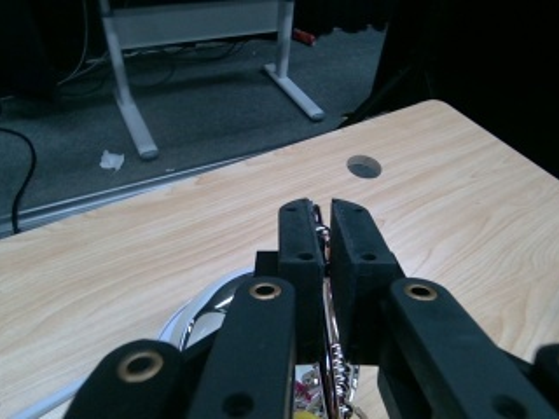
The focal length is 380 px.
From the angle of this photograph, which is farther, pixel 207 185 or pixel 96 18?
pixel 96 18

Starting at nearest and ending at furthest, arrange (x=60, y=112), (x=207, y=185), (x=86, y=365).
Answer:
(x=86, y=365)
(x=207, y=185)
(x=60, y=112)

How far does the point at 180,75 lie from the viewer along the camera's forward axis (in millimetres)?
1833

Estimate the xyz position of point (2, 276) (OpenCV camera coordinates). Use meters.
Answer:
(-0.269, 0.065, 0.369)

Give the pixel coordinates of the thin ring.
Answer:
[320,234]

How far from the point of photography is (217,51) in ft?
6.64

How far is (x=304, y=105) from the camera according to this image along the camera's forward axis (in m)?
1.72

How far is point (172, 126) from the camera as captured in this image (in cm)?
156.7

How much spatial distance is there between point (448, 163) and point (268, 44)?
182.5cm

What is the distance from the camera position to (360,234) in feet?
0.29

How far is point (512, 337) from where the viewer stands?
1.231ft

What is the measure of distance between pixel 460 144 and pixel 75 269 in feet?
1.81

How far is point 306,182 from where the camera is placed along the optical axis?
498 mm

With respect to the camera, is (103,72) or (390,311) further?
(103,72)

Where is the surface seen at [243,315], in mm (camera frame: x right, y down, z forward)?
(-6, 18, 65)

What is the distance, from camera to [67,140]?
144.6 centimetres

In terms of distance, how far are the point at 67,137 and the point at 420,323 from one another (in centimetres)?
165.8

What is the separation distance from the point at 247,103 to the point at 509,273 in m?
1.47
